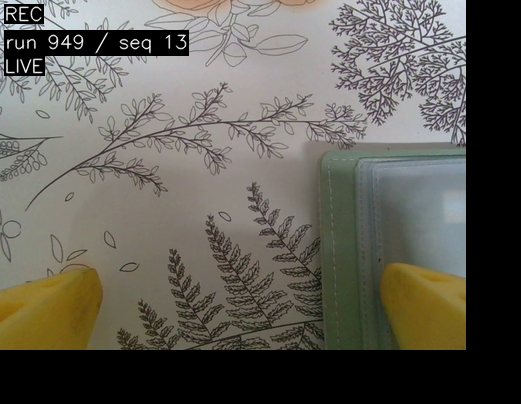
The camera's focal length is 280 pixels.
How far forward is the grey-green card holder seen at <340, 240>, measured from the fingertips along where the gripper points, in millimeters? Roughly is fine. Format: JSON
{"value_mm": 8}
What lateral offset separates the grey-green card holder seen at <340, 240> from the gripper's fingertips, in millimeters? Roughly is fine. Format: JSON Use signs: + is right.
{"right_mm": 34}
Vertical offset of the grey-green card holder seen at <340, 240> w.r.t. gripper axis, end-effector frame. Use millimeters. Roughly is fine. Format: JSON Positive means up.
{"up_mm": 10}
